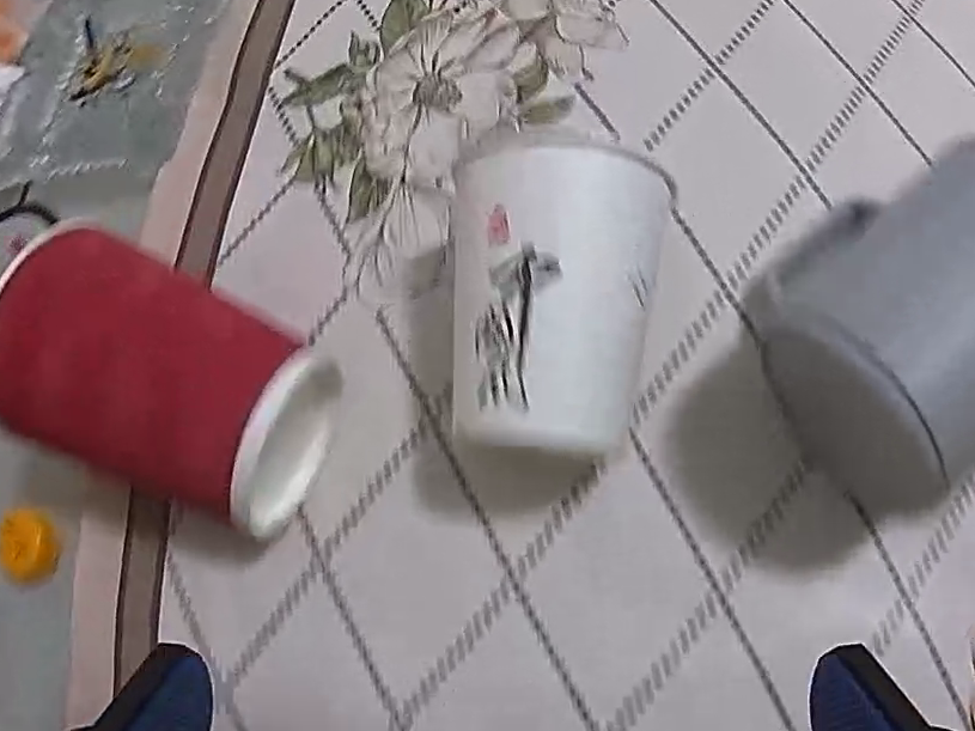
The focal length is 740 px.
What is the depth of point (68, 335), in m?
0.196
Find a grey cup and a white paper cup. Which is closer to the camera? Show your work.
Grey cup: at (916, 322), depth ≈ 16.6 cm
White paper cup: at (558, 219), depth ≈ 19.8 cm
Compare the depths: 16.6 < 19.8
Closer: grey cup
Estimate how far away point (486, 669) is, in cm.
23.5
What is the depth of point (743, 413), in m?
0.243
